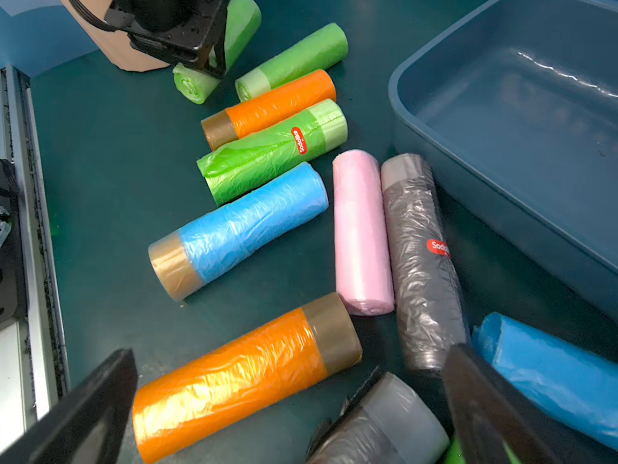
Camera-to-blue roll at column 616, row 410 range? Use centimetres. Digits only.
17.4
From the end effector's own viewpoint, up or down to point at the orange roll at column 269, row 109?
up
In this wrist-cam shot, should you move up or down to point straight at the blue roll at column 616, row 410?
down
Are the gripper fingertips closer than 15 centimeters to the bright green roll at column 247, row 162? True or false?
false
